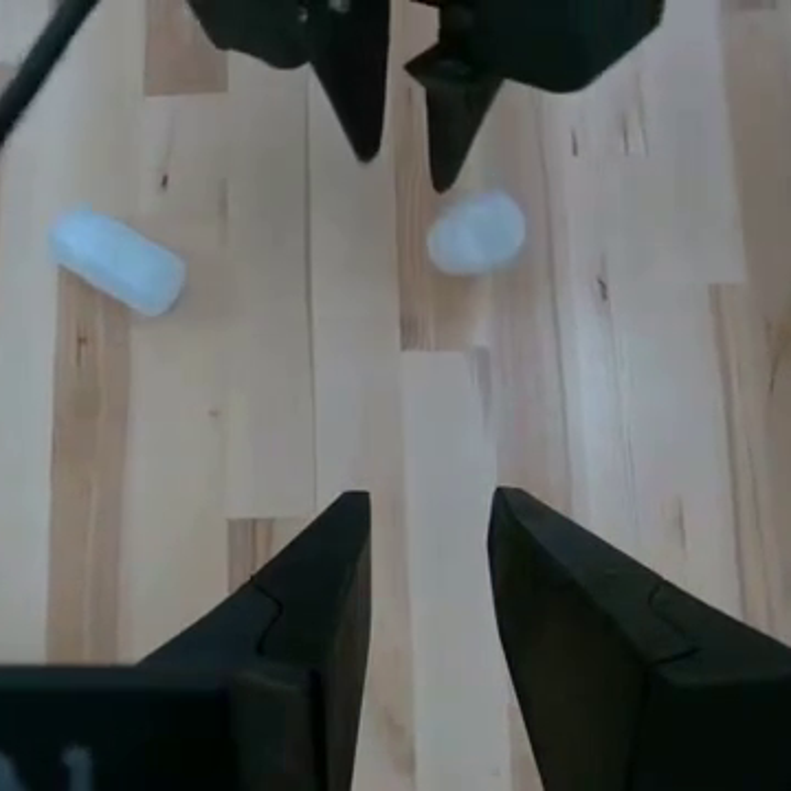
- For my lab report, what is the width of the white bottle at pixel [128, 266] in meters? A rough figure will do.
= 0.03
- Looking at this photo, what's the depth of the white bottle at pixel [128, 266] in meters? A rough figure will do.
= 0.34
